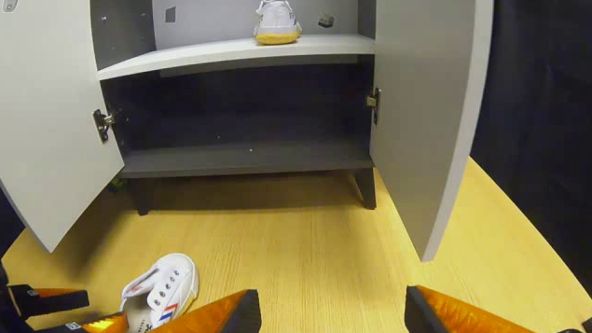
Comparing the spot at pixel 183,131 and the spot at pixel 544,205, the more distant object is the spot at pixel 544,205.
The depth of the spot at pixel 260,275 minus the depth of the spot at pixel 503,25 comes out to -317 mm.
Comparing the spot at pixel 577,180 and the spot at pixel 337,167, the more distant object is the spot at pixel 577,180.
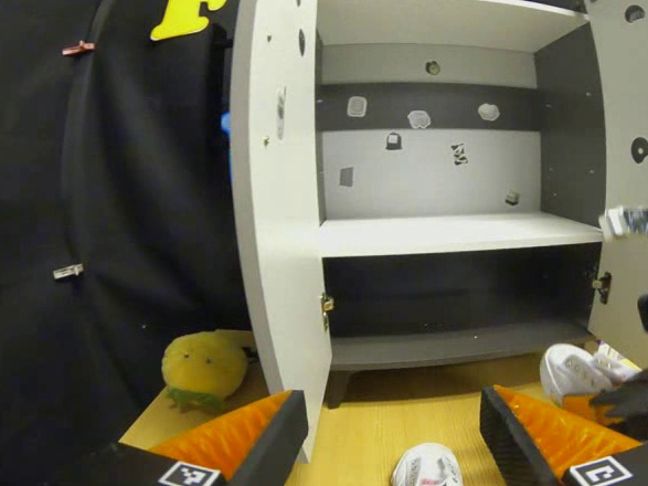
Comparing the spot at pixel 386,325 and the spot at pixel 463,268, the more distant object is the spot at pixel 463,268.
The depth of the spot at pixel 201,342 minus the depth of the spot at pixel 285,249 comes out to 328 mm.
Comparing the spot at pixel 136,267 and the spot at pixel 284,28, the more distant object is the spot at pixel 136,267.
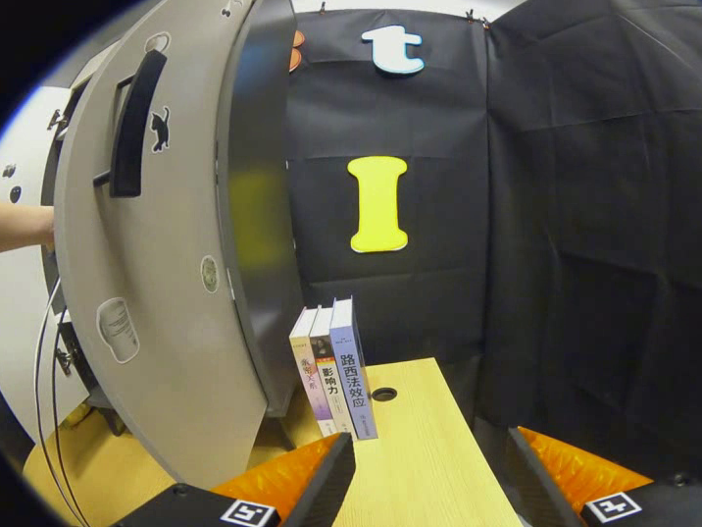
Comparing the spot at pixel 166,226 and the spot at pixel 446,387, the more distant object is the spot at pixel 446,387.
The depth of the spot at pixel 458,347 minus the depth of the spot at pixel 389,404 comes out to 363 mm.
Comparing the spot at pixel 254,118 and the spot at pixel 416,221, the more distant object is the spot at pixel 416,221.
